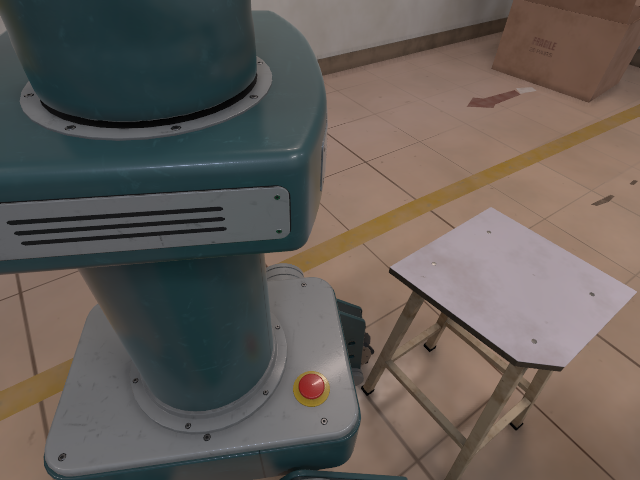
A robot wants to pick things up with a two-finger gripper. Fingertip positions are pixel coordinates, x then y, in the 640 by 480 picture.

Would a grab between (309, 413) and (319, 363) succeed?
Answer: Yes

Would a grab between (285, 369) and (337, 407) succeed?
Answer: No

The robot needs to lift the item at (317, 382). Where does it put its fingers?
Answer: [[290, 383], [331, 390]]

